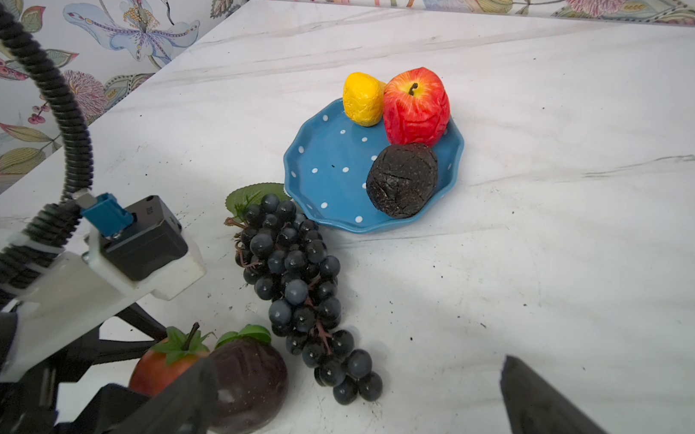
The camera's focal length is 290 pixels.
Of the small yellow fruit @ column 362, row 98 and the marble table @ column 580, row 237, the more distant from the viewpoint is the small yellow fruit.
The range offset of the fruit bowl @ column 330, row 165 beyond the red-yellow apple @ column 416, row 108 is 2.7 inches.
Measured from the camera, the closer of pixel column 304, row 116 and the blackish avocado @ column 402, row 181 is the blackish avocado @ column 402, row 181.
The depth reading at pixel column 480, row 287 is 9.4 inches.
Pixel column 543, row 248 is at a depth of 9.5 inches.
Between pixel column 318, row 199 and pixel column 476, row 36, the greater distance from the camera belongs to pixel column 476, row 36.
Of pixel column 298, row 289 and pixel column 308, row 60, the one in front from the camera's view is pixel column 298, row 289.
